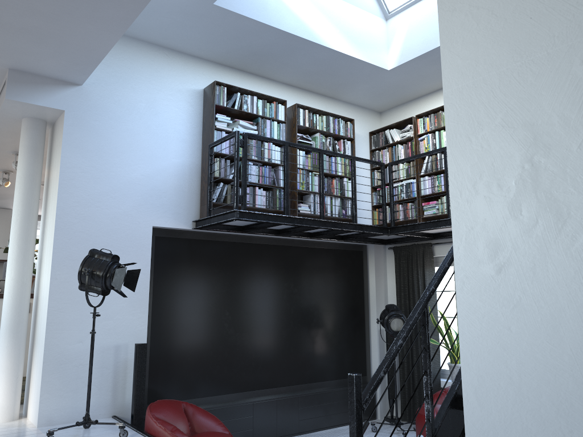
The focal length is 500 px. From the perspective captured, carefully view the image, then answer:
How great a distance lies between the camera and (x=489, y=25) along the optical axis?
3.98ft

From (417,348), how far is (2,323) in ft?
16.3

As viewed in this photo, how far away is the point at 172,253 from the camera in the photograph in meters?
5.66

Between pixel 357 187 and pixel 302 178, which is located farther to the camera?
pixel 357 187

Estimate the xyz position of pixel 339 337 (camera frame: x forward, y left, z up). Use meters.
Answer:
(6.91, -0.65, -1.91)

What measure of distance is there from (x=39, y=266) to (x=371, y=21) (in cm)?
484

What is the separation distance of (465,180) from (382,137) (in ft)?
21.1

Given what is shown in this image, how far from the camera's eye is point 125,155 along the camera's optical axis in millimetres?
5396

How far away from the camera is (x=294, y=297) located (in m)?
6.57

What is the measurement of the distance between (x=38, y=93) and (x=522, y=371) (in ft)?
16.8

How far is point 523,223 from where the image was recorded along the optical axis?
3.58ft

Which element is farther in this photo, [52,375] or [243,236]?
[243,236]

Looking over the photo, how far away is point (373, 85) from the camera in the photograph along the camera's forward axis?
6959 millimetres

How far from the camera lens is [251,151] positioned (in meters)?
6.06

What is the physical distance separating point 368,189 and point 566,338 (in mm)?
6601

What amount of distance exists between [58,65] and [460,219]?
462 centimetres

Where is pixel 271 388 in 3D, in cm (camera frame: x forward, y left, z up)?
(615, 25, -232)

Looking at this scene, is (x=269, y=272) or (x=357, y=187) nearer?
(x=269, y=272)

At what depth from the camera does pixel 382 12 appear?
6.53 m

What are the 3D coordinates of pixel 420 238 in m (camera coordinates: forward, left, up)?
(7.01, -1.79, -0.56)

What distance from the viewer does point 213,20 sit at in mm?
5312

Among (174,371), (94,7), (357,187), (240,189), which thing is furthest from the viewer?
(357,187)

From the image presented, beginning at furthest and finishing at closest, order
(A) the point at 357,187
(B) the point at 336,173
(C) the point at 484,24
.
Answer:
(A) the point at 357,187
(B) the point at 336,173
(C) the point at 484,24
